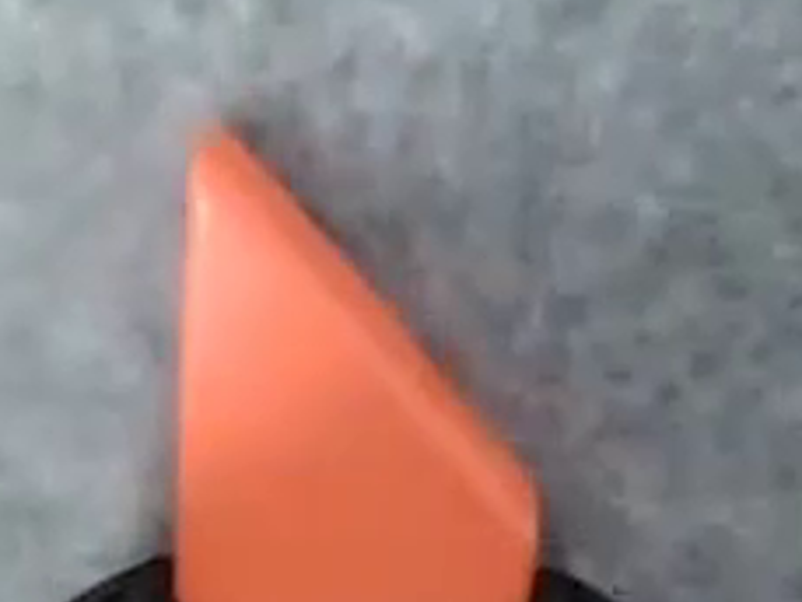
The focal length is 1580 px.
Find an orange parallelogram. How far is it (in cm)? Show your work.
Pixel: (337, 582)
Endpoints: (174, 567), (538, 579)
Size in the image = √((538 − 174)² + (579 − 567)²) = 364 px
True size ≈ 2.6 cm
Distance = focal length × true size ÷ size in the image = 1580 × 2.6 ÷ 364 = 11.3 cm
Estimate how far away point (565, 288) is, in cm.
11.2
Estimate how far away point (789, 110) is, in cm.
10.7
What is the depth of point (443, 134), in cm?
10.7
